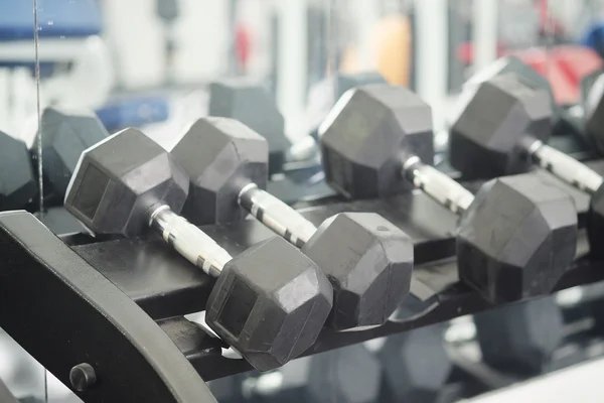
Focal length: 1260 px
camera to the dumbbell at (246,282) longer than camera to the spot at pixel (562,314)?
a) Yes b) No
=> b
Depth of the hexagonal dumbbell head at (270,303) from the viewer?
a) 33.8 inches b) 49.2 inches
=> b
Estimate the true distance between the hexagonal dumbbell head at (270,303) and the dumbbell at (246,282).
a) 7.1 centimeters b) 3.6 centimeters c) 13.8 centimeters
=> b
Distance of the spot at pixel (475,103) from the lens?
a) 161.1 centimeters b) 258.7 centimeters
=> a
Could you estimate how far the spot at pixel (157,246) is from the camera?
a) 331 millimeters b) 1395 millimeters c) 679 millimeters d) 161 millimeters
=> b
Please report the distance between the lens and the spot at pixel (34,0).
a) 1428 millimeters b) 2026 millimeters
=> a
